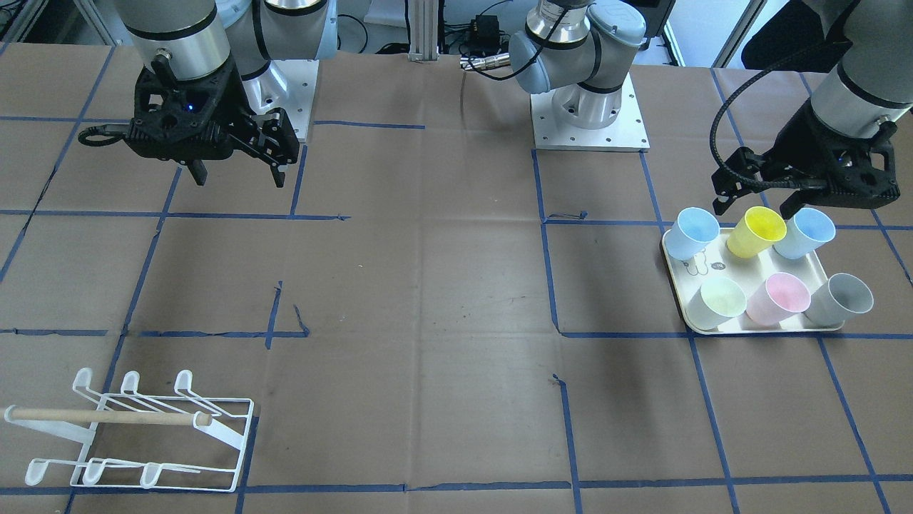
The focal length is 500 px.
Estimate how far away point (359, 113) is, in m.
1.099
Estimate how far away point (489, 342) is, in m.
0.852
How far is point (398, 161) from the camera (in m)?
1.039
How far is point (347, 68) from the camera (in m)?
1.168
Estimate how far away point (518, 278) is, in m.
0.919
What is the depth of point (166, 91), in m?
0.434
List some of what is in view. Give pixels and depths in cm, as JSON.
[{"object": "grey cup", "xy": [844, 296], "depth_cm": 87.9}, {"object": "aluminium frame post", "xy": [424, 13], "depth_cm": 108.7}, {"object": "white wire cup rack", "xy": [180, 440], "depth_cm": 74.6}]
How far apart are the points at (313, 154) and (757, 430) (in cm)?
96.1
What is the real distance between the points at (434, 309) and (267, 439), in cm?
33.3
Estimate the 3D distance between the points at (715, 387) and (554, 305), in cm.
29.6
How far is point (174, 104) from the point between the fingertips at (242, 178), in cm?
17.3
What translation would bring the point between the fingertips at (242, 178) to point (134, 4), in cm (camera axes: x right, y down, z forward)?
1.4, -9.7, -22.1
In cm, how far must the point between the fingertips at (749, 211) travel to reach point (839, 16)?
25.6
